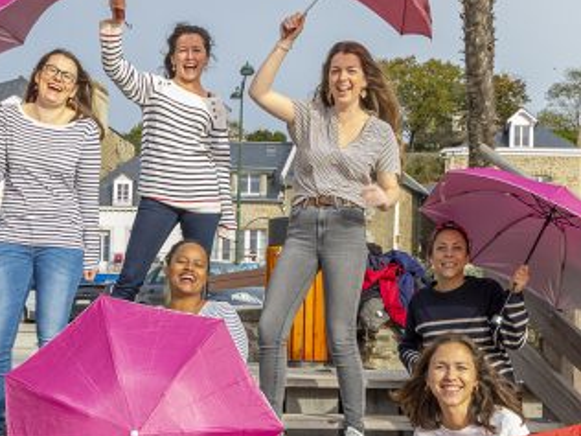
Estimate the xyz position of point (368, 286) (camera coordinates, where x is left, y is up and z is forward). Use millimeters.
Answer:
(-586, -529, 6716)

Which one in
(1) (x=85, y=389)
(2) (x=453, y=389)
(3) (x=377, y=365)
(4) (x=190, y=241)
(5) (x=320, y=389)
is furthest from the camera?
(3) (x=377, y=365)

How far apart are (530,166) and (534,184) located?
37203 millimetres

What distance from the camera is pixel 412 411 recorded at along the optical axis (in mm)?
3296

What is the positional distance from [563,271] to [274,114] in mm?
1480

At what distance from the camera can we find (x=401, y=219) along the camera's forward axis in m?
40.9

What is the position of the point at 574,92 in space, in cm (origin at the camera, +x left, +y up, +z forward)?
(-1844, 799, 6135)

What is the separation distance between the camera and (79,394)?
2.61 meters

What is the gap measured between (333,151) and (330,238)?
0.40 metres

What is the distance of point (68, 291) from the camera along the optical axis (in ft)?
12.7

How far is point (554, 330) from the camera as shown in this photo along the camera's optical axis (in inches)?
187

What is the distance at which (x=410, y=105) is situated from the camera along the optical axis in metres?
56.4

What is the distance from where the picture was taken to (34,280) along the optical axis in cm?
389

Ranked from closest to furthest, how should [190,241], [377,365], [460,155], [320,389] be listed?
[190,241], [320,389], [377,365], [460,155]

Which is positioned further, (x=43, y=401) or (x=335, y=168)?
(x=335, y=168)

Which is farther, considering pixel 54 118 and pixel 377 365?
pixel 377 365

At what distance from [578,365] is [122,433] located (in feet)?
9.22

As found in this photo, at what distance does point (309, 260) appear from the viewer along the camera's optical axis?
399 cm

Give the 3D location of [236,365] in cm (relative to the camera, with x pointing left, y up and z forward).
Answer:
(18, -49, 284)

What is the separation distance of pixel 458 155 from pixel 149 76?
34.1 metres

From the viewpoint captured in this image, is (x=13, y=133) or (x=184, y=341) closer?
(x=184, y=341)

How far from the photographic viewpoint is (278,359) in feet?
12.9

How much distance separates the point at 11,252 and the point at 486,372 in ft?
6.86
